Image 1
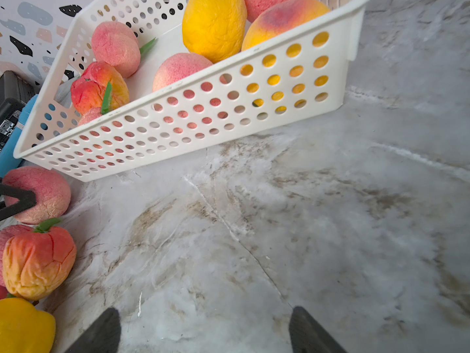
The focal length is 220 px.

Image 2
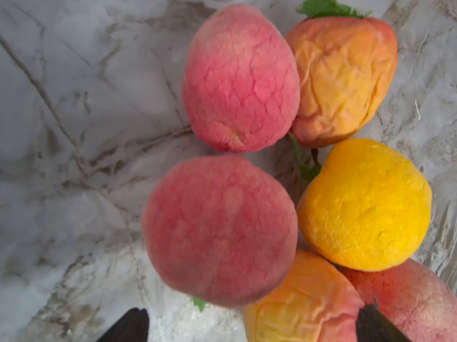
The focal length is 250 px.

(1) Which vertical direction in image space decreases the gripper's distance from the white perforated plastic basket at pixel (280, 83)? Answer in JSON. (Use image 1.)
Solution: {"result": "up"}
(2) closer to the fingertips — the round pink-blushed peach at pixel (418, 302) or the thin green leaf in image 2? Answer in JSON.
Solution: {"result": "round pink-blushed peach"}
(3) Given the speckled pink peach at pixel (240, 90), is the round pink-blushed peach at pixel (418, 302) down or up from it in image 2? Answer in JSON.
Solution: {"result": "down"}
